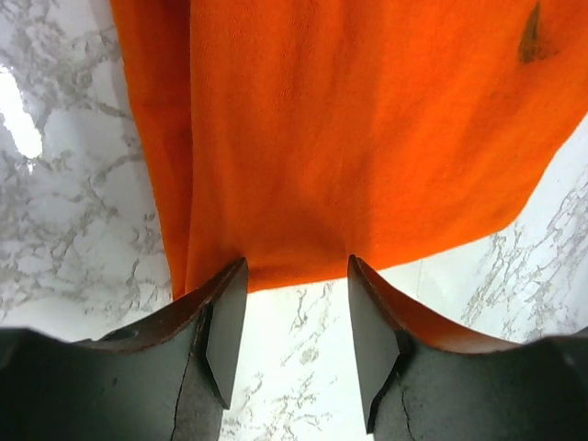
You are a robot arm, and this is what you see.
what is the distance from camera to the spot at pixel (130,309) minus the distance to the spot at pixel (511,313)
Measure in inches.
-6.4 in

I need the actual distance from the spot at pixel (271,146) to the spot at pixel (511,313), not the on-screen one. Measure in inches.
11.2 in

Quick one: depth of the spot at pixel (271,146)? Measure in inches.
5.0 in

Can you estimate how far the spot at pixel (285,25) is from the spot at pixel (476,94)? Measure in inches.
3.3 in

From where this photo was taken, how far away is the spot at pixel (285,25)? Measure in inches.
4.2 in

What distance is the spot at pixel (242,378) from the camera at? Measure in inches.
7.6 in

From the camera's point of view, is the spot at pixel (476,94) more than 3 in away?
yes

